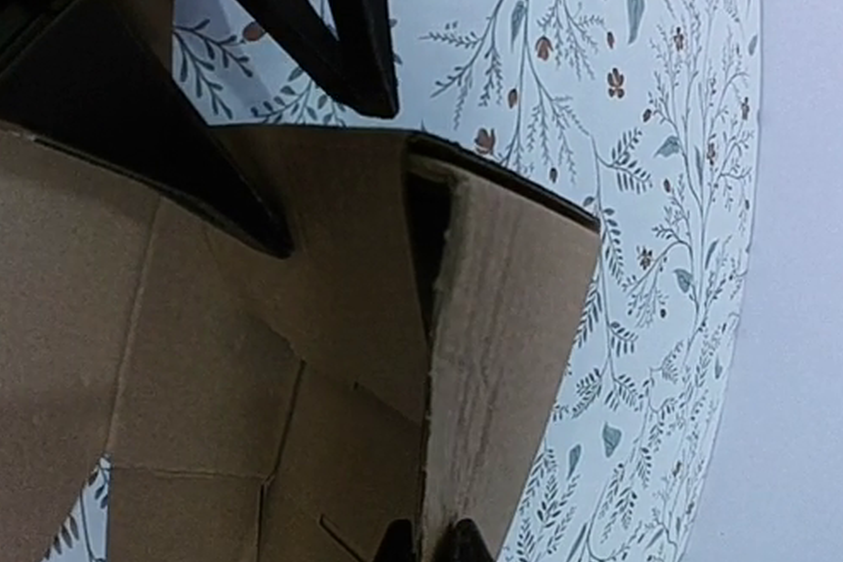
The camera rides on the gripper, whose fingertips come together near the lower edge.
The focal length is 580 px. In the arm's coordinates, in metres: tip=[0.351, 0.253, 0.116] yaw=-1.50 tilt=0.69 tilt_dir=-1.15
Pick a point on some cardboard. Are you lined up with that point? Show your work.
Cardboard: pixel (279, 407)
Where the gripper would land if lowered straight down: (224, 357)
Offset right in the picture ≈ 0.016 m
Offset up in the picture ≈ -0.023 m
Picture right, in the arm's axes = (cos(yaw), sin(yaw)) = (cos(-1.50), sin(-1.50)) = (0.071, -0.997)
Picture up, in the arm's axes = (-sin(yaw), cos(yaw)) = (0.997, 0.071)
Move = offset right × picture right + offset up × picture up = 0.016 × (0.071, -0.997) + (-0.023) × (0.997, 0.071) = (-0.022, -0.018) m
New position = tip + move = (0.351, 0.253) + (-0.022, -0.018) = (0.329, 0.235) m
Length of the move = √((-0.022)² + (-0.018)²) = 0.028 m
Lined up (within 0.02 m)? 0.028 ≥ 0.02, so no
